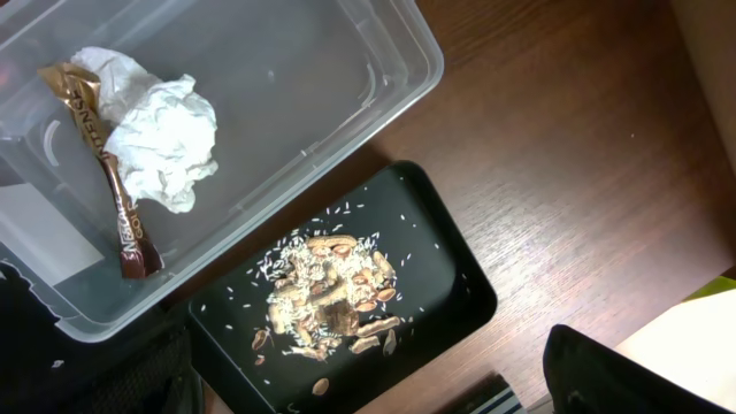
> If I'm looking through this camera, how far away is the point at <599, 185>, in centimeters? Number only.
41.4
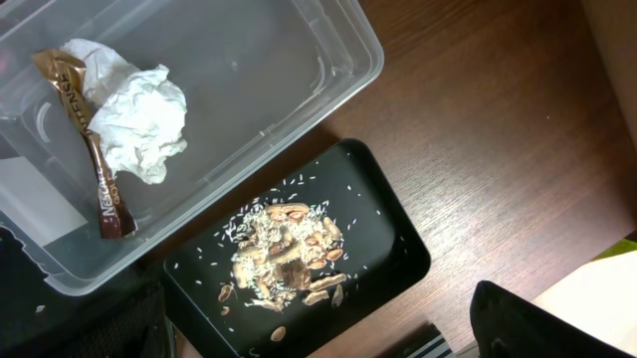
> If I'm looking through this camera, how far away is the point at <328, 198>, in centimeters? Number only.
37.5
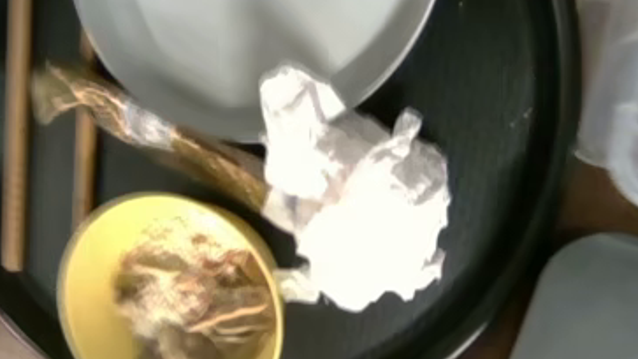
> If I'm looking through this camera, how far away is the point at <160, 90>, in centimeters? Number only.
30.0
